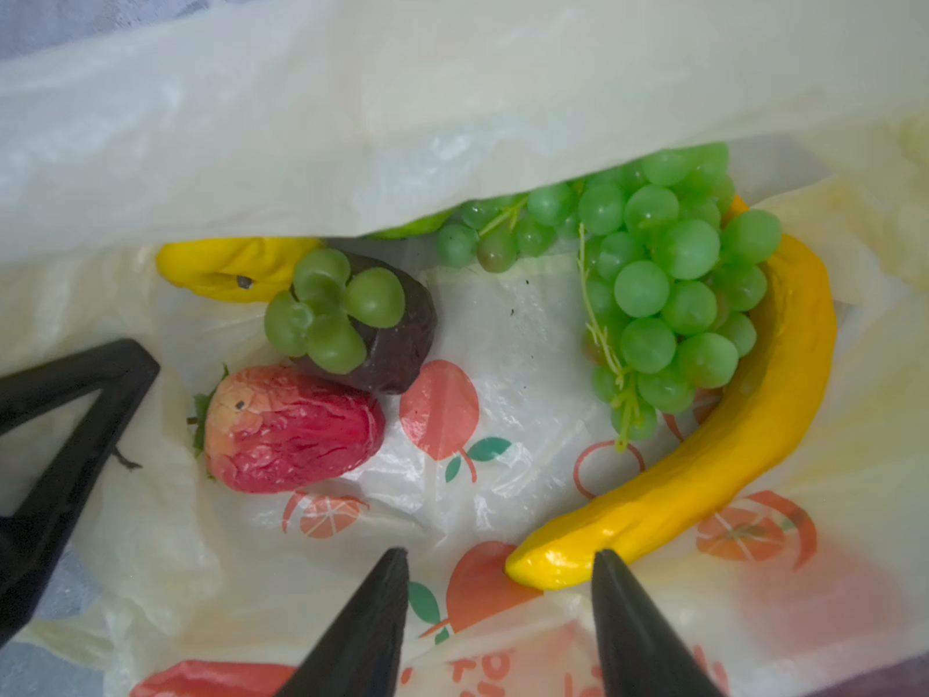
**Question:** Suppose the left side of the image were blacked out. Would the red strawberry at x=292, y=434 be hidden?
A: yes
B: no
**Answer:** A: yes

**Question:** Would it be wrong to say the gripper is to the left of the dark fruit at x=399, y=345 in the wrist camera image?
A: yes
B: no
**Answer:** A: yes

